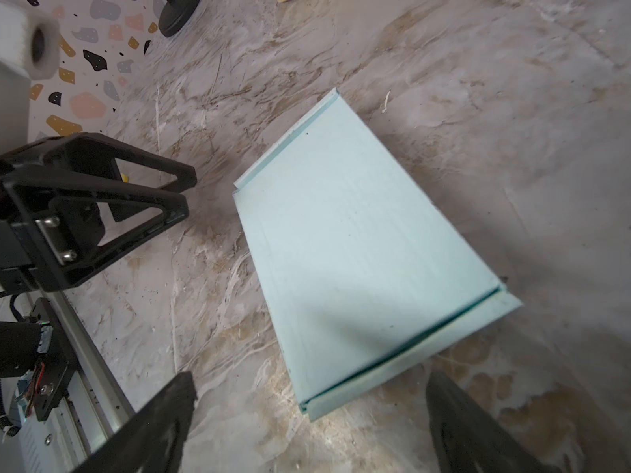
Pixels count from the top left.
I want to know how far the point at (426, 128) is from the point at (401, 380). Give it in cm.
around 15.0 cm

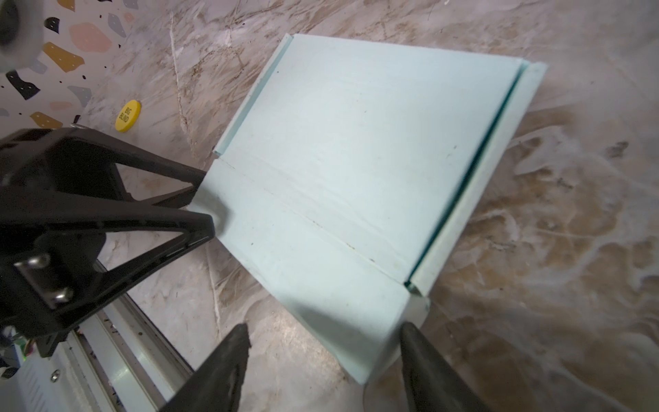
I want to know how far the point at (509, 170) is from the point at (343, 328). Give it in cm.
around 11.3 cm

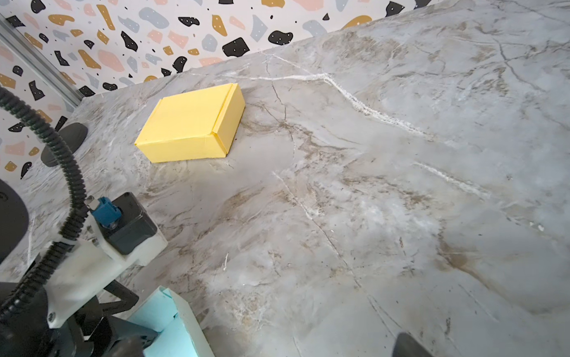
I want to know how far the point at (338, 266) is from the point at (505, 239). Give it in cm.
around 13.1 cm

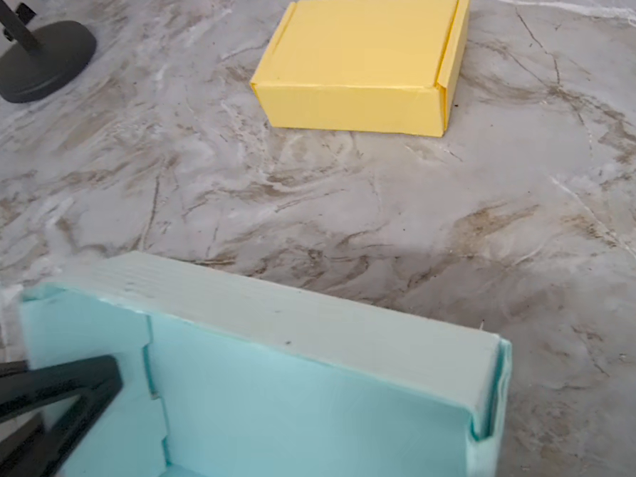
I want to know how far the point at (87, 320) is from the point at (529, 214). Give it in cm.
around 25.0 cm

